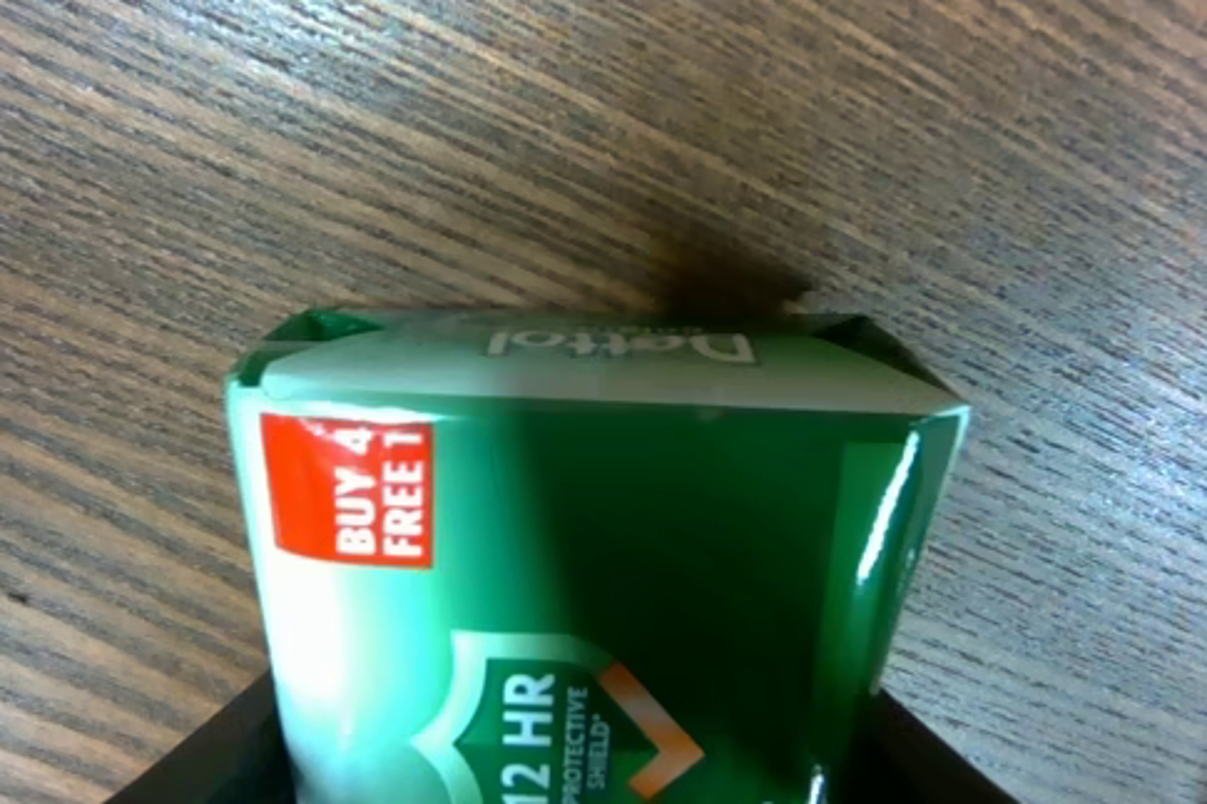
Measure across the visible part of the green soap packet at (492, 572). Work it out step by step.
Physical size ≈ 5.0 cm
Edge pixels: (257, 572), (909, 572)
Apparent size = 909 - 257 = 652 px
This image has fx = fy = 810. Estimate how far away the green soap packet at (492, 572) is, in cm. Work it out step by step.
Distance from the camera = focal length × physical size / apparent size = 810 × 5.0 / 652 = 6.2 cm
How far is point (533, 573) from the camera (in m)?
0.060
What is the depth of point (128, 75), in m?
0.075
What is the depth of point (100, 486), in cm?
9.0
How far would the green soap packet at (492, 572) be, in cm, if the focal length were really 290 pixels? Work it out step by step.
Distance from the camera = focal length × physical size / apparent size = 290 × 5.0 / 652 = 2.2 cm
